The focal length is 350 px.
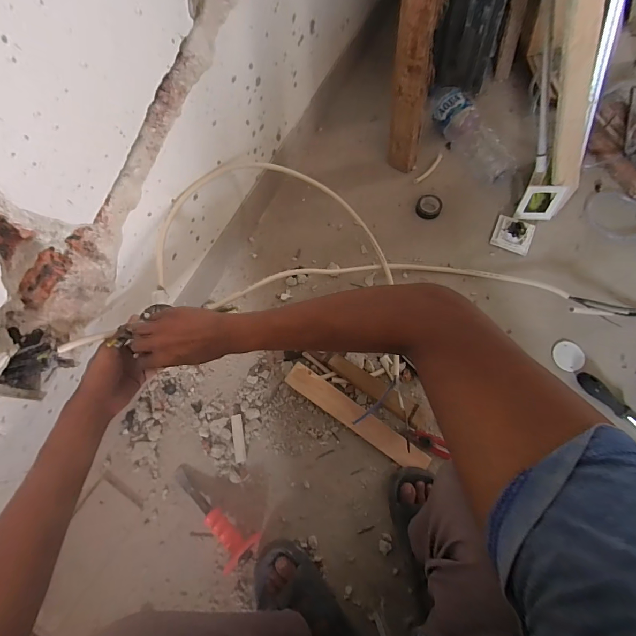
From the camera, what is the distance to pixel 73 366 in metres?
0.515

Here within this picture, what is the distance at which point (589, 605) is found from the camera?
0.148 m

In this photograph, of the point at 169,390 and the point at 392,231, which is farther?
the point at 392,231

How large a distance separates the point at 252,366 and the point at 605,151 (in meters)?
0.957

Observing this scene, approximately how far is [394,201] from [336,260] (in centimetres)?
21.5

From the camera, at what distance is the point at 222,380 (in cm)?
72.0

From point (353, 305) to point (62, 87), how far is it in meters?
0.361

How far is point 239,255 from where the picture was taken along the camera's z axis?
804mm

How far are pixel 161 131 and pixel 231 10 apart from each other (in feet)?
0.659

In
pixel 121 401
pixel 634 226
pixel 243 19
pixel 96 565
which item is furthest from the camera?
pixel 634 226

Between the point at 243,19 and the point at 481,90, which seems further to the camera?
the point at 481,90

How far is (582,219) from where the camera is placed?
0.791 metres

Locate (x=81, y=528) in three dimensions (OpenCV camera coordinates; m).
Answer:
(-0.423, 0.376, 0.625)

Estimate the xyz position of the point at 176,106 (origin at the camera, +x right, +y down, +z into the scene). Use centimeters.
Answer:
(-19.8, -29.5, 48.7)

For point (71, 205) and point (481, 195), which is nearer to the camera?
point (71, 205)

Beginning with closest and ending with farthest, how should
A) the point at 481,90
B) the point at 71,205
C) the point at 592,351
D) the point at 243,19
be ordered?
the point at 71,205 → the point at 243,19 → the point at 592,351 → the point at 481,90

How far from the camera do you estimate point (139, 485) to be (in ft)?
2.150

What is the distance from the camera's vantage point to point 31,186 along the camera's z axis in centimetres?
36.0

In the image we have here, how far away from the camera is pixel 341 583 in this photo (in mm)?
599

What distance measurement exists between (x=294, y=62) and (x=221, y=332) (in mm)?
591

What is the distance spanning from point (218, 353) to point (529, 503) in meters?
0.356

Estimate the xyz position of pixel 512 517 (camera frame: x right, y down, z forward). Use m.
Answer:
(0.104, 0.107, 0.187)

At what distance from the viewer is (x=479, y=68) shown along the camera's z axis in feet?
2.892
